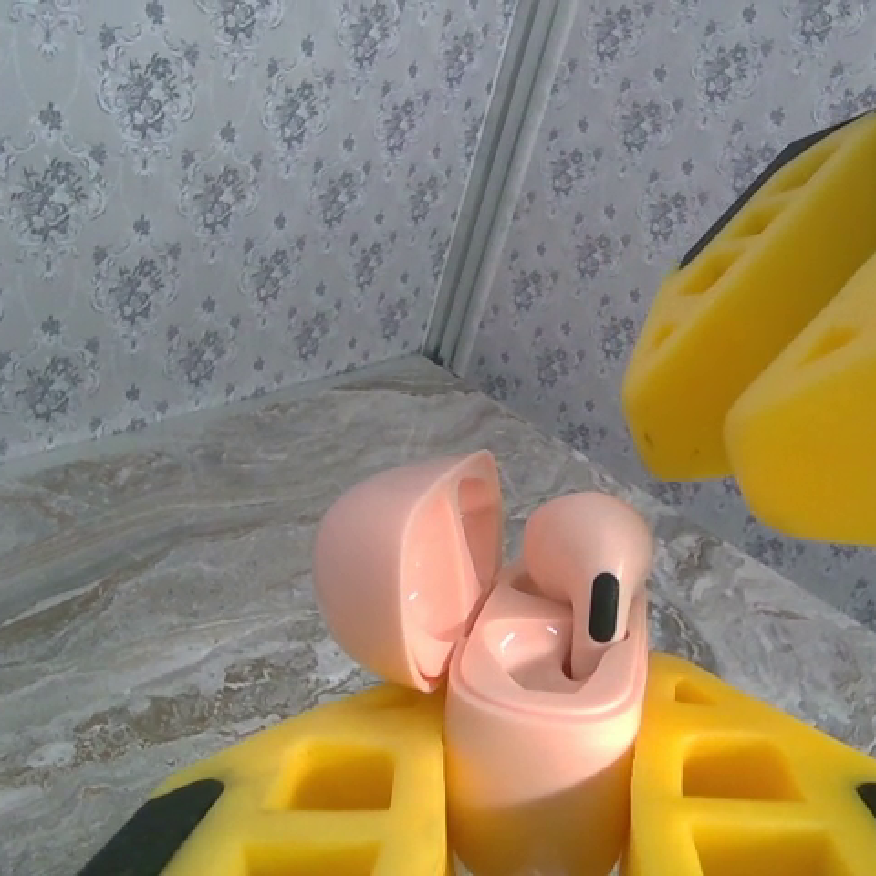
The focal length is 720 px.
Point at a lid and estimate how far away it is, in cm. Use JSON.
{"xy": [409, 548], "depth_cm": 7.1}
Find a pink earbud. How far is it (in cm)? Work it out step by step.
Location: (586, 542)
Edges: (565, 498), (624, 635)
Size in the image = sqrt((624 - 565)^2 + (635 - 498)^2) = 149 px
Physical size ≈ 1.8 cm
Distance = focal length * physical size / size in the image = 720 * 1.8 / 149 = 8.7 cm
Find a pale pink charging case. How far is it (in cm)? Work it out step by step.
Location: (420, 603)
Edges: (357, 659), (645, 668)
Size in the image = sqrt((645 - 357)^2 + (668 - 659)^2) = 288 px
Physical size ≈ 3.0 cm
Distance = focal length * physical size / size in the image = 720 * 3.0 / 288 = 7.5 cm
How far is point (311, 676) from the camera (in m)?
0.392
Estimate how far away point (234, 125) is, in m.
0.496
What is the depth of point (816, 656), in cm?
54.9
